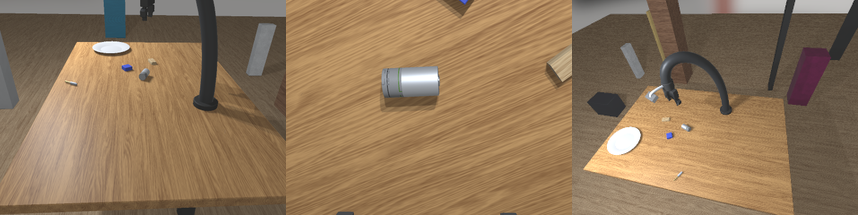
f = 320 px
Tell me the distance between the camera and the battery at (410, 82).
0.341 metres
Tell me the distance between the camera and the spot at pixel (389, 210).
0.443 metres
Tell me the distance between the camera and the spot at pixel (352, 169).
0.421 metres
Tell me the distance between the camera and the spot at pixel (380, 175).
0.423 metres
Tell me the distance between the camera and the spot at pixel (329, 107).
0.390 metres
Tell me the distance between the camera and the spot at pixel (361, 37).
0.358 metres
Guess how far the spot at pixel (338, 157) is from the lens.
0.415 metres
